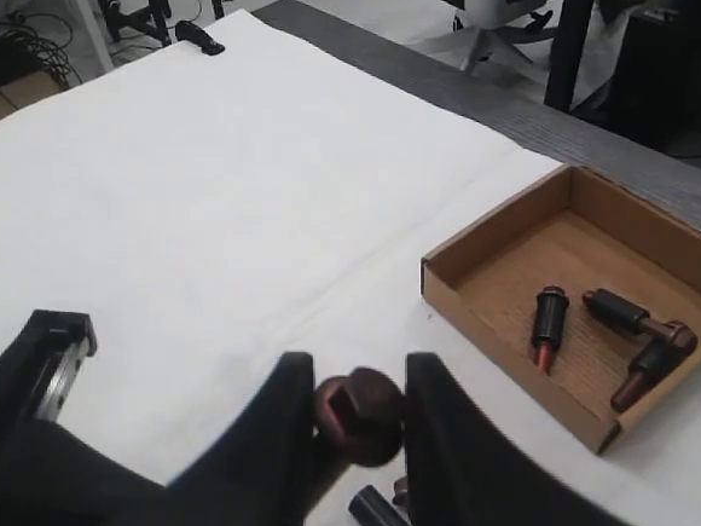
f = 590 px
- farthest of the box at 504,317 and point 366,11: Point 366,11.
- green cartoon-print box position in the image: No green cartoon-print box visible.
